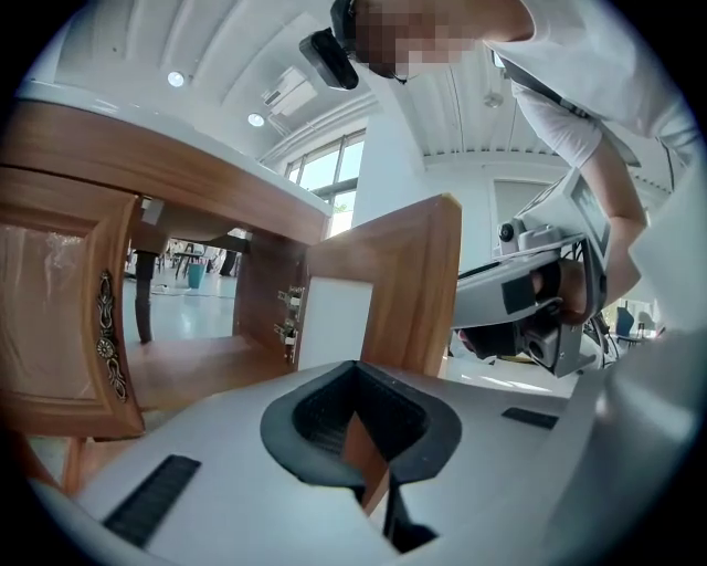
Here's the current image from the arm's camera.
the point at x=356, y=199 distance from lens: 3.5 m
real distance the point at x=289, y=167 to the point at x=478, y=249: 7.4 m
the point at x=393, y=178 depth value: 3.1 m
